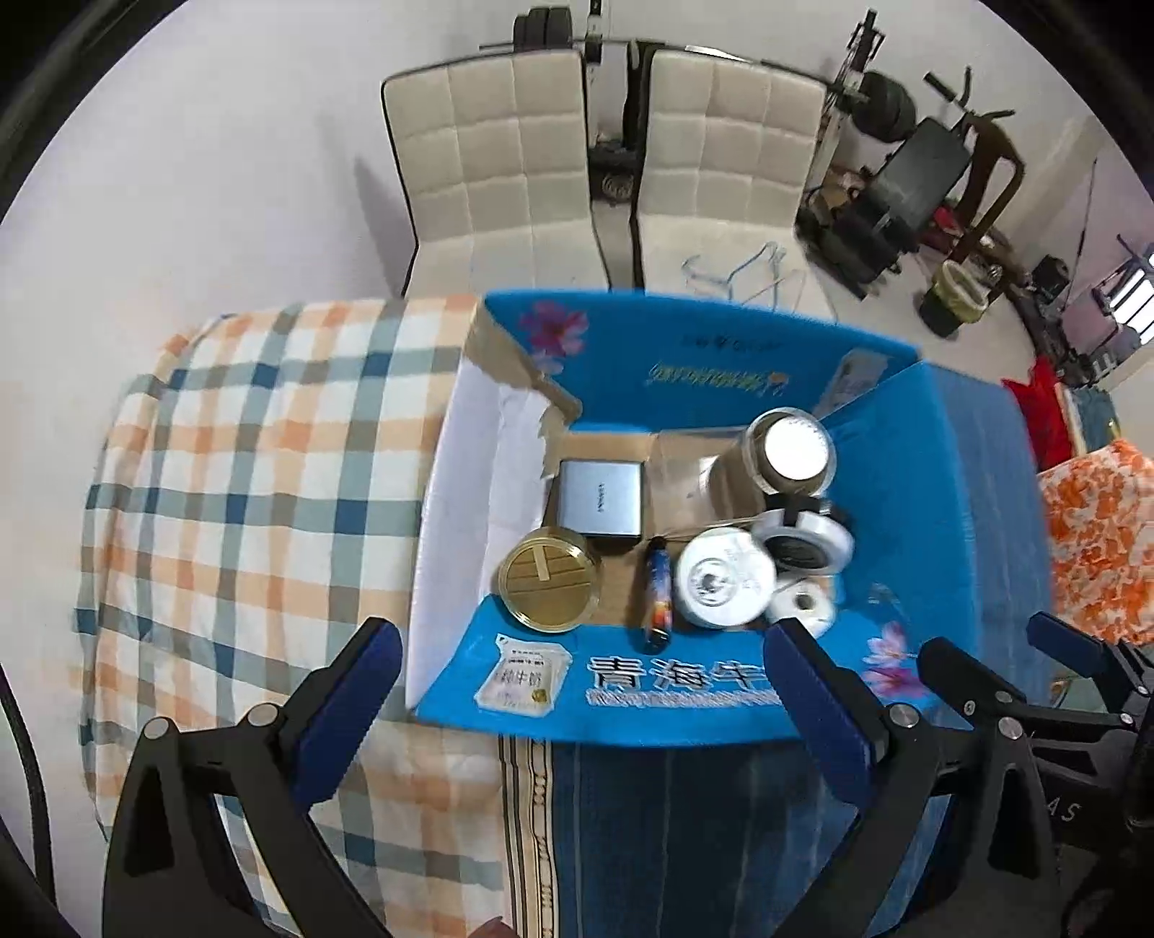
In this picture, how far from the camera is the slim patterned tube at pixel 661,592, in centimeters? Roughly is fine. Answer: Close to 27 cm.
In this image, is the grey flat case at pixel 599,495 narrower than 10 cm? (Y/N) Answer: Y.
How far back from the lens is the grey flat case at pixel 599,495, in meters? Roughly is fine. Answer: About 0.30 m from the camera.
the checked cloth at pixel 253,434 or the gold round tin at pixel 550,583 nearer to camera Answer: It's the gold round tin.
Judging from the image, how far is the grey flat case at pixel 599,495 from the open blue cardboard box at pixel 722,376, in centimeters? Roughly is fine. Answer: Straight line: 12 cm.
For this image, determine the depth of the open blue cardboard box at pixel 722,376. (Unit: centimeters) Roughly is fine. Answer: Its depth is about 30 cm.
